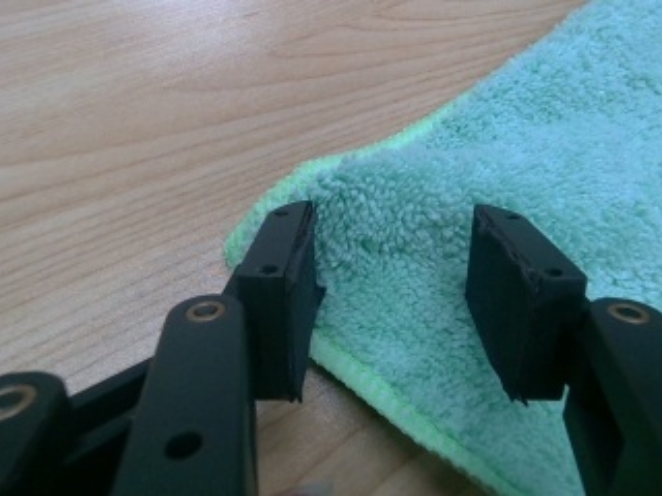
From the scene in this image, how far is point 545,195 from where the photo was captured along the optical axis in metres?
0.11

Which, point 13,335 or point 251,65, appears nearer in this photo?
point 13,335

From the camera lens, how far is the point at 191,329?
2.66 inches

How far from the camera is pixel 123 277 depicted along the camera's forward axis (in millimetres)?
108

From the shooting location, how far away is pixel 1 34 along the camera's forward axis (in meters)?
0.14

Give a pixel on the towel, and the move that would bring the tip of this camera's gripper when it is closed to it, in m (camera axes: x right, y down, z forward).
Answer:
[586,207], offset (0.046, -0.017, -0.003)

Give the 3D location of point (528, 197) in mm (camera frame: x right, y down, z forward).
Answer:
(49, -13, 107)

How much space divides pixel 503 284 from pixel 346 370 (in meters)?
0.04

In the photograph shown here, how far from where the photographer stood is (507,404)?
0.09 m

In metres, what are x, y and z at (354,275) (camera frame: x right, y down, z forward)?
(0.006, 0.006, 0.100)

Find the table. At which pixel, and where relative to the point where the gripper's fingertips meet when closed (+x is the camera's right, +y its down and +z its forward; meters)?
(81, 133), offset (-0.085, -0.037, 0.012)

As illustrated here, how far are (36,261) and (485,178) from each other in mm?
109

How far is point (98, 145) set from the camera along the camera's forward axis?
0.402 ft

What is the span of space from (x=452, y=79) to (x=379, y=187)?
6.3 centimetres

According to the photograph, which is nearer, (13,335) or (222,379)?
(222,379)

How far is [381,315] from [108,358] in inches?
2.38

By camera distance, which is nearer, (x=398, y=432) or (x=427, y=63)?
(x=398, y=432)

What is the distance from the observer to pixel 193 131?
126mm

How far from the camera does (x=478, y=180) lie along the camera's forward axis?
107mm
